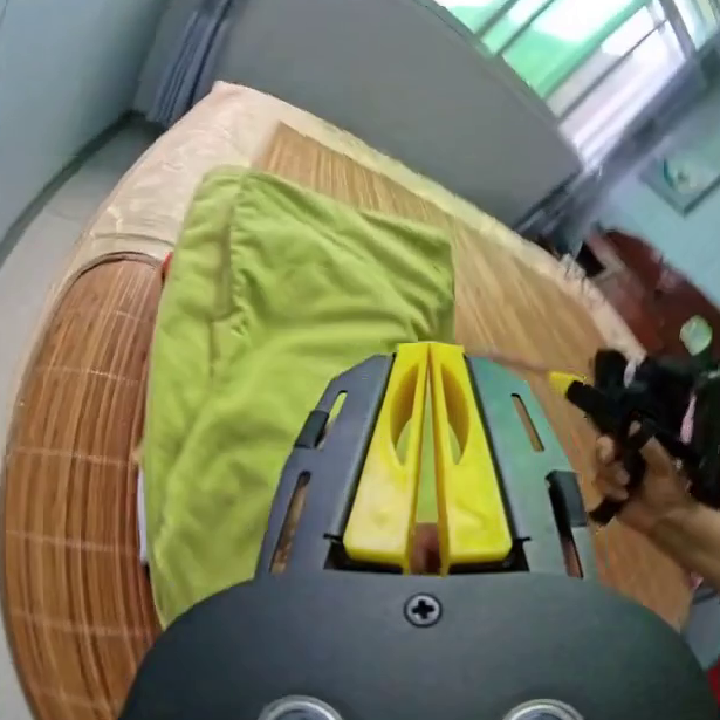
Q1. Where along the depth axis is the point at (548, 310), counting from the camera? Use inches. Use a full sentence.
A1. The estimated depth of the point at (548, 310) from the camera is 44.8 inches.

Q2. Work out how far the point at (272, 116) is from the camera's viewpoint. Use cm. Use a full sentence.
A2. The range from the camera to the point at (272, 116) is 84.4 centimeters.

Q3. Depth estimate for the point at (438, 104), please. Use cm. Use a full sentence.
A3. In camera coordinates, the point at (438, 104) has a depth of 152.7 centimeters.

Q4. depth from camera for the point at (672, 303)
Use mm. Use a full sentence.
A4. The point at (672, 303) has a depth from the camera of 1500 millimeters.

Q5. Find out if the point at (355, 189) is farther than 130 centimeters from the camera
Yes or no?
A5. no

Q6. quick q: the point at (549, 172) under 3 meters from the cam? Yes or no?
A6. yes

